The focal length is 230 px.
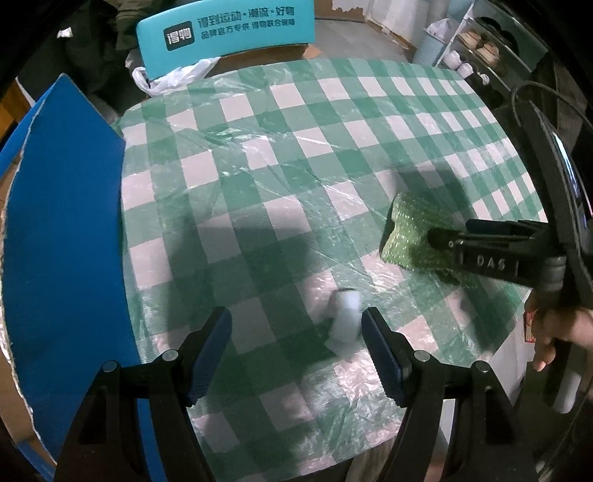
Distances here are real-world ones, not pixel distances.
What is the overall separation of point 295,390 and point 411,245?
0.507 feet

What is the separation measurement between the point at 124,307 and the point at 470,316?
0.296m

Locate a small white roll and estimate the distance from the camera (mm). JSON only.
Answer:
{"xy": [344, 326], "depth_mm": 162}

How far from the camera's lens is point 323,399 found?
142 millimetres

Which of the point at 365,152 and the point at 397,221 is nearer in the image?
the point at 397,221

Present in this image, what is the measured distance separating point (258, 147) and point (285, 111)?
5.7 cm

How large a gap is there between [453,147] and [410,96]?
0.094m

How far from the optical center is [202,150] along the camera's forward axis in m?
0.182

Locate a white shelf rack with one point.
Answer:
[478, 40]

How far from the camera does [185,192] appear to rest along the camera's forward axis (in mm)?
170

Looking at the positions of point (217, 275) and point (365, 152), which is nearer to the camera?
point (217, 275)

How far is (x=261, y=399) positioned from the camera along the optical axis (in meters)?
0.137

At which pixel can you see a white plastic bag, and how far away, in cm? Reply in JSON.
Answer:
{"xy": [174, 75], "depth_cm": 27.4}

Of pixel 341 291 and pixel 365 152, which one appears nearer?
pixel 341 291

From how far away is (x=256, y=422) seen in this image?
0.129m

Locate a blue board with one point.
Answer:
(62, 230)

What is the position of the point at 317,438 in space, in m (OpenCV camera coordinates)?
(0.017, 0.143, 0.127)

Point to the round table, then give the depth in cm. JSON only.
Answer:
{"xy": [281, 156], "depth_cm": 19.5}

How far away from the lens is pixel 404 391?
60mm

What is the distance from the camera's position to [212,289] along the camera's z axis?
0.155 metres

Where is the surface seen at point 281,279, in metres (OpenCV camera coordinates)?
(-0.010, 0.022, 0.168)

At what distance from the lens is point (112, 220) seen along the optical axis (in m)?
0.136
